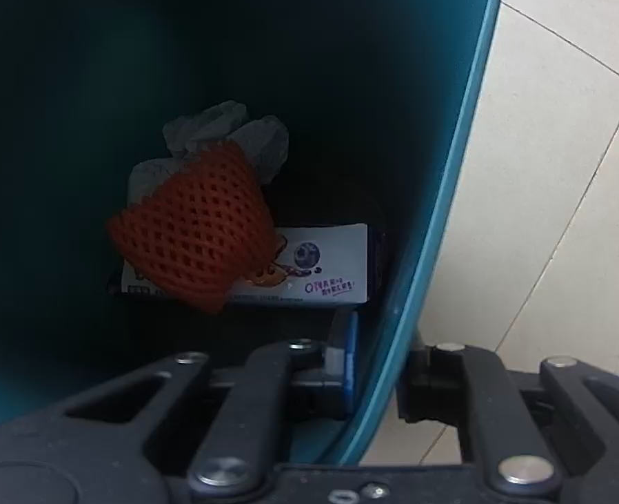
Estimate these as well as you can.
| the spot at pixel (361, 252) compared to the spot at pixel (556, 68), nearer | the spot at pixel (361, 252) |
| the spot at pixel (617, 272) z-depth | 33.8 cm |
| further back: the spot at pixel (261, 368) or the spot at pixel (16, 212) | the spot at pixel (16, 212) |
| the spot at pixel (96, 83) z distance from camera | 24.0 cm |
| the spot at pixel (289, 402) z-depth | 9.3 cm |
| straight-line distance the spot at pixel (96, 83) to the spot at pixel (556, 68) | 36.6 cm |
